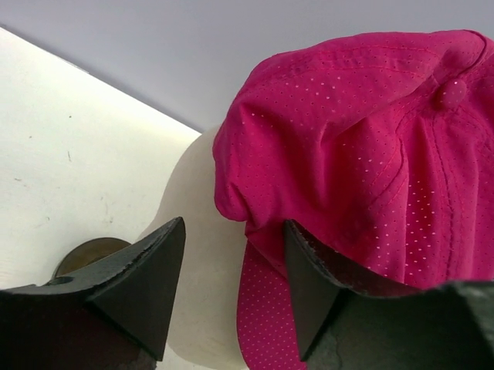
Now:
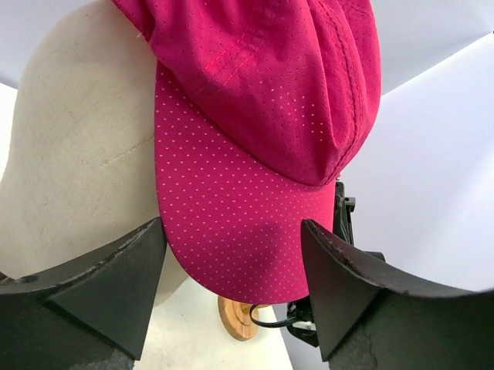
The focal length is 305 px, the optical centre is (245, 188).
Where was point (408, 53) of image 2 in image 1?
out of view
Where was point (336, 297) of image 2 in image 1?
on the gripper
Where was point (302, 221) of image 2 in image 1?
on the gripper
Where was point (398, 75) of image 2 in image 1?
out of view
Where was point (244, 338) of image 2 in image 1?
out of view
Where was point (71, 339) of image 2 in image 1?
on the gripper
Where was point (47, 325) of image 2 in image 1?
on the gripper
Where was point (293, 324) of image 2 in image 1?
out of view
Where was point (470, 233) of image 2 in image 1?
out of view
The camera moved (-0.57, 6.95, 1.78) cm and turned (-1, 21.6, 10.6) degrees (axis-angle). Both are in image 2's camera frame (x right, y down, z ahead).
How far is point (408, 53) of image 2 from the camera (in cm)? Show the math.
Same point in image 1: out of view, so can't triangulate
Estimated depth ≈ 88.1 cm
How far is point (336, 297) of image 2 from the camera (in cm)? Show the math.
Same point in image 1: it moves with the camera, so can't triangulate
Estimated depth ≈ 8.9 cm
